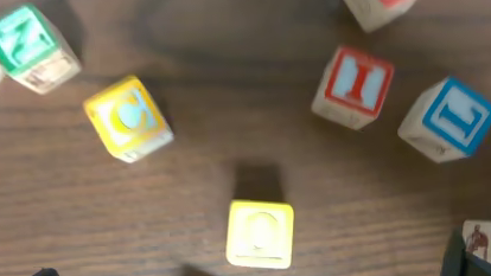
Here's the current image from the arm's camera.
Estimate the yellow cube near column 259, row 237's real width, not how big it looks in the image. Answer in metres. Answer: Approx. 0.030 m
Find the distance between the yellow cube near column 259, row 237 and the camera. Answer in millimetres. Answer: Approx. 180 mm
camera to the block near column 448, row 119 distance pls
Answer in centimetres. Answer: Approx. 19.1 cm
